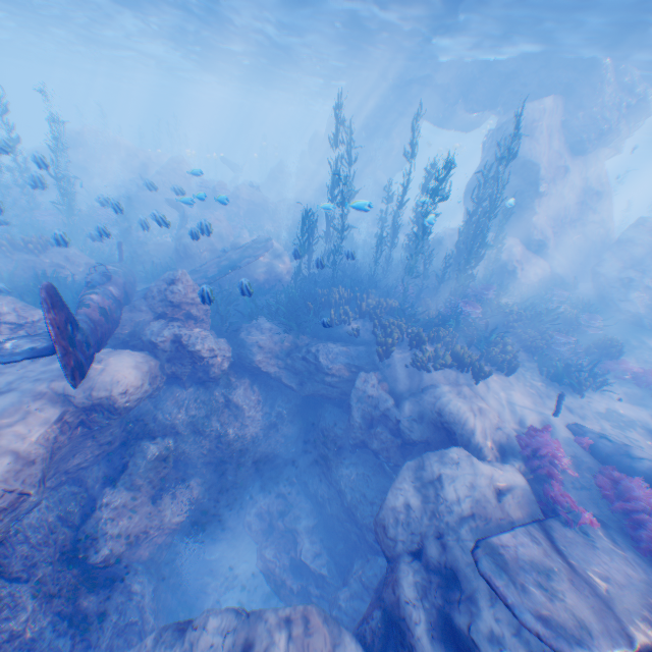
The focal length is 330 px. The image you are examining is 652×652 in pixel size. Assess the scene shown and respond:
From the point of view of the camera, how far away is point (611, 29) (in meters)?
14.4

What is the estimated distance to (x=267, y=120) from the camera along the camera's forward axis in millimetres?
61781

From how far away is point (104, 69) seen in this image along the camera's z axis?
46.1 m

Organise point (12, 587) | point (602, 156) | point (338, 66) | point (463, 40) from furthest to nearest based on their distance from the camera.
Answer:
point (338, 66) > point (602, 156) > point (463, 40) > point (12, 587)

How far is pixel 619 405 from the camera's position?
1130 cm

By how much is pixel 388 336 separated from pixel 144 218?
988 centimetres

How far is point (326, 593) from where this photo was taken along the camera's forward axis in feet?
34.2

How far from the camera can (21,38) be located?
3366 centimetres

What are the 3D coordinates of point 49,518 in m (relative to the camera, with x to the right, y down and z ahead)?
(-6.39, 4.44, 7.54)

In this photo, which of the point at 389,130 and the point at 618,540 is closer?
the point at 618,540

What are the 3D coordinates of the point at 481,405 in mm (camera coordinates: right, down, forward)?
(4419, 2275, 9273)

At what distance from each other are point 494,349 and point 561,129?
16.0 meters

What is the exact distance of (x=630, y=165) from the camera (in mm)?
69938

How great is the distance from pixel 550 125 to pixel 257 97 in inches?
1847

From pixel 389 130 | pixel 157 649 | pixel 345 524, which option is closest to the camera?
pixel 157 649

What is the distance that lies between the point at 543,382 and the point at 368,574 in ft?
29.2

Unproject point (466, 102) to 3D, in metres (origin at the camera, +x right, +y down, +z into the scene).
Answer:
(9.37, -14.95, 21.80)

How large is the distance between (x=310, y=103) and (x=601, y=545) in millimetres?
57460

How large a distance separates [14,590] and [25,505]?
1.98 m

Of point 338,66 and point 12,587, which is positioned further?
point 338,66

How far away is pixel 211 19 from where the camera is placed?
805 inches

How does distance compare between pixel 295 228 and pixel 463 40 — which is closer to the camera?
pixel 463 40

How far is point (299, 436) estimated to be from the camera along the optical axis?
12.7 meters
